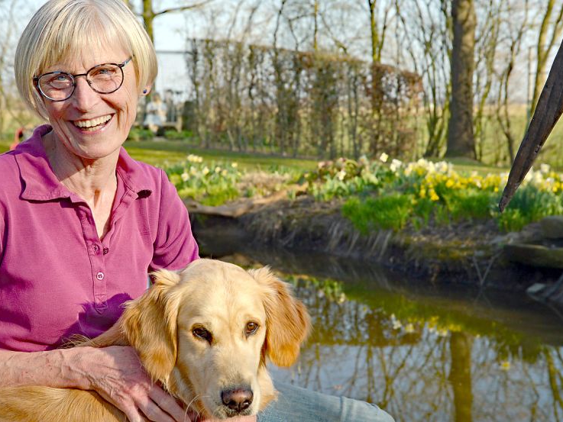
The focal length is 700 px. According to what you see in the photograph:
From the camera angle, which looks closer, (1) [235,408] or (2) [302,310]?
(1) [235,408]

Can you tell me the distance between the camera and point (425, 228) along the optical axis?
8165 mm

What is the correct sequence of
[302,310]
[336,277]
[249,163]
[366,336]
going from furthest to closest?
[249,163] → [336,277] → [366,336] → [302,310]

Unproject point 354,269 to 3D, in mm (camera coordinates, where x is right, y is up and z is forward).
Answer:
(846, -679, 8118)

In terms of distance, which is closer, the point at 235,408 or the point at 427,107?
the point at 235,408

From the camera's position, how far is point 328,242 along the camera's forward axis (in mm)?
9170

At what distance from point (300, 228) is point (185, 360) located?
7.21m

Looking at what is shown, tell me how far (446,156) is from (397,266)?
10071mm

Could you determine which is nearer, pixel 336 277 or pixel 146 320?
pixel 146 320

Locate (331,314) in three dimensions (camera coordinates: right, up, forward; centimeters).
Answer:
(45, -93, 632)

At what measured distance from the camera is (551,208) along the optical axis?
7615mm

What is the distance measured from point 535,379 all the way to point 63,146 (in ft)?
12.2

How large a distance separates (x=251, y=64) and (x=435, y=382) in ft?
38.2

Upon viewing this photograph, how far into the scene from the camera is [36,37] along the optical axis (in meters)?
2.31

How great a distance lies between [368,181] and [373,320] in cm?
391

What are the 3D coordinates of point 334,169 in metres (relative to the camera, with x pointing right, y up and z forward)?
(0.81, 0.62, 10.64)

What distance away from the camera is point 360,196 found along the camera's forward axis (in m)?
9.48

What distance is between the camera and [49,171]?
2387 mm

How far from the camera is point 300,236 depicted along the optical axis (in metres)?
9.44

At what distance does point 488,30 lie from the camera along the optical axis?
17.8 m

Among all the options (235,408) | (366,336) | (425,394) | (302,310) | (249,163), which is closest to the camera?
(235,408)

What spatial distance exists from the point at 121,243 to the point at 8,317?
462 millimetres

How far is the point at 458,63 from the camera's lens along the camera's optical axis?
16698 mm
